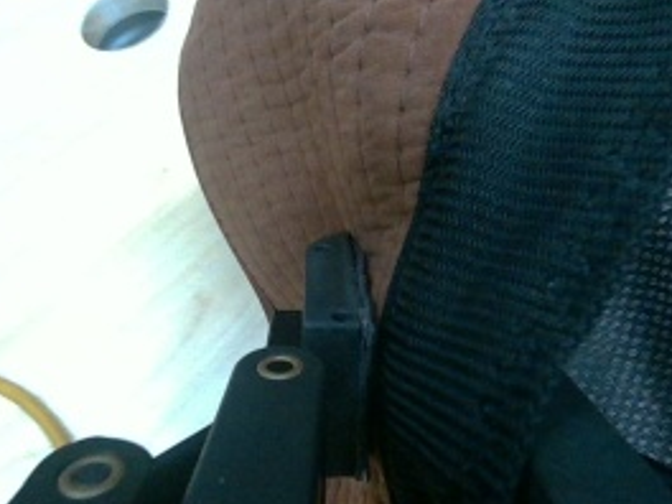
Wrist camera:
### depth from camera for the brown brim seen at (311, 98)
10.2 cm

### Which lies at the greater depth: the surface at (276, 294) or the surface at (436, 189)?
the surface at (276, 294)

### Please tell me the depth of the surface at (510, 367) as seen from the camera.
6.6 cm

### The surface at (436, 189) from the surface at (276, 294), distance?
5.8 cm

### What depth would a depth sensor at the camera report for the surface at (301, 133)?
10.8 cm

### How far away from the viewer does the surface at (408, 39) sit?
9.1 cm

### Need depth of the surface at (540, 388) from the camera.
6.2 cm

